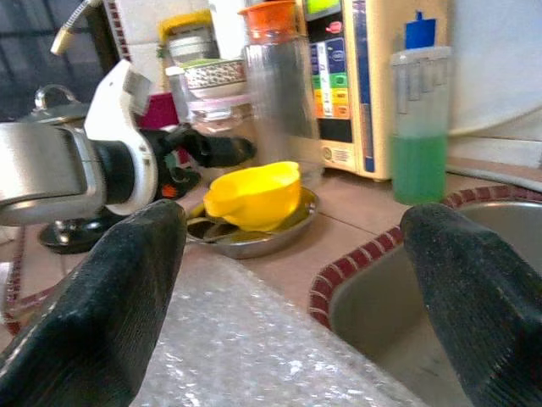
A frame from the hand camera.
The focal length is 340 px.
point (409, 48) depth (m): 0.353
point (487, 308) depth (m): 0.062
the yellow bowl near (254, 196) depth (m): 0.348
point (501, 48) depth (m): 0.429
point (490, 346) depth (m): 0.062
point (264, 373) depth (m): 0.191
